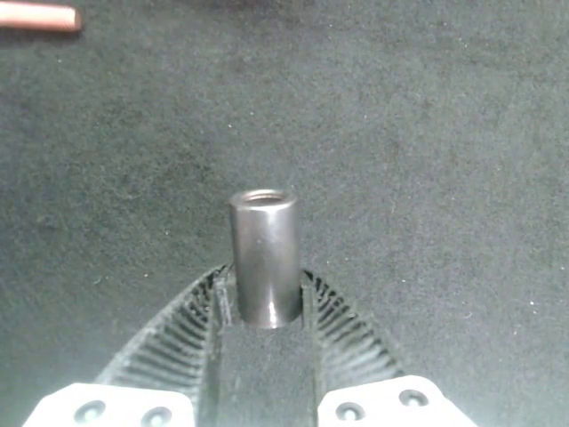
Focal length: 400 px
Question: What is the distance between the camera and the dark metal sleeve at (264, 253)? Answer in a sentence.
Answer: The estimated depth of the dark metal sleeve at (264, 253) from the camera is 4.4 inches.

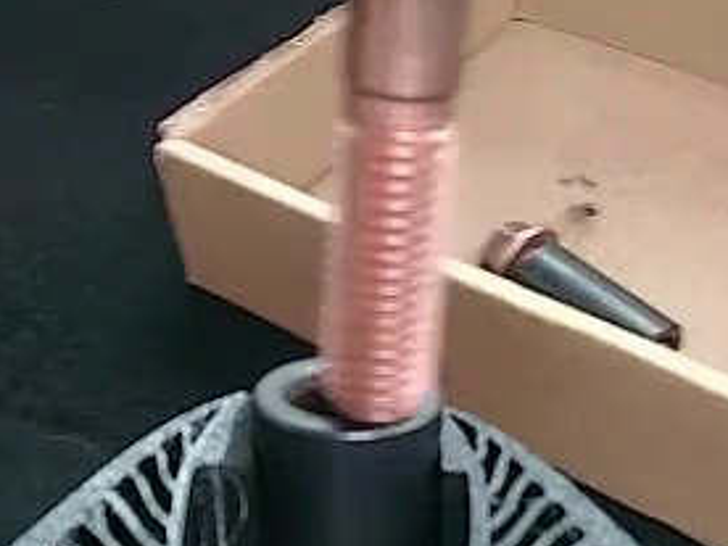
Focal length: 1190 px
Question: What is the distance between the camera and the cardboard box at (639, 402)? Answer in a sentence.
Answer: The estimated depth of the cardboard box at (639, 402) from the camera is 8.4 inches.

